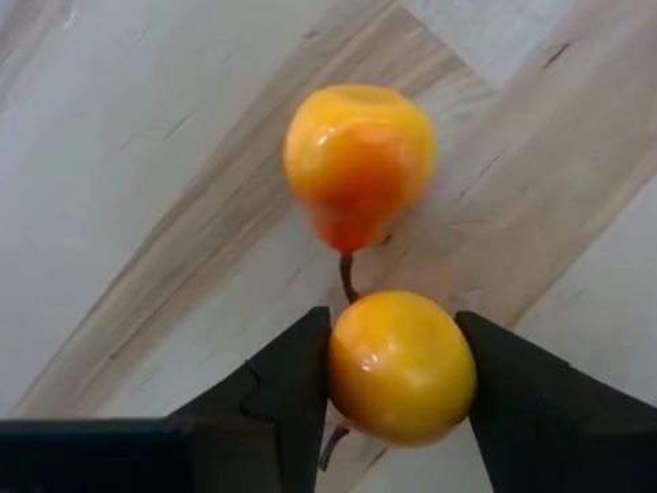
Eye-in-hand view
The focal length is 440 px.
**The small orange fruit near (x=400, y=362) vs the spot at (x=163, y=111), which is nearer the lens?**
The small orange fruit near (x=400, y=362) sits closer.

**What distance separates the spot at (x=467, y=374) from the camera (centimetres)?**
Depth: 7.5 centimetres.

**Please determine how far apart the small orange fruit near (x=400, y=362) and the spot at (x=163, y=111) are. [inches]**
It comes to 3.1 inches.

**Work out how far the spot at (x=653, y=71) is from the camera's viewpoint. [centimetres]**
I'd estimate 9.8 centimetres.

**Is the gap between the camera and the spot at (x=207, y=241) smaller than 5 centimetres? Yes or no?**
No.

